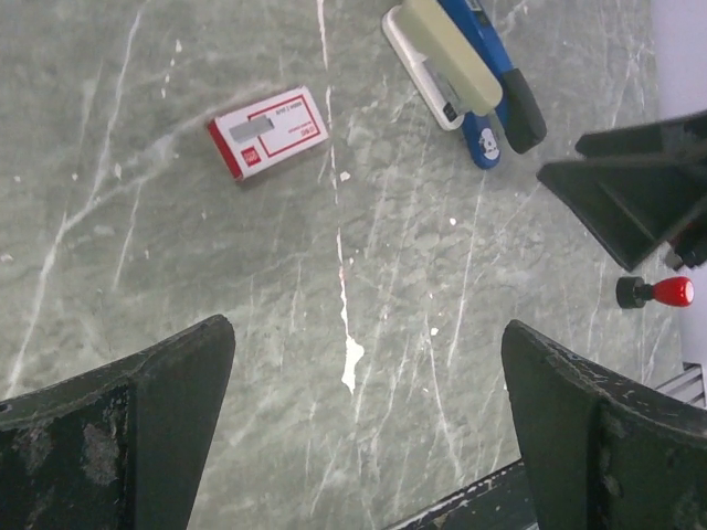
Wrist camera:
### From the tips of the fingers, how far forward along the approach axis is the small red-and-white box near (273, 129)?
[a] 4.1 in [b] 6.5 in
[b]

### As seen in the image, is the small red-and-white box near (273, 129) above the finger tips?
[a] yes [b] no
[a]

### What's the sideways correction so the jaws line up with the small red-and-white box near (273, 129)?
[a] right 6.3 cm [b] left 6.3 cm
[b]

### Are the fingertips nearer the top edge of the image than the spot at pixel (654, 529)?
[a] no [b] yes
[b]

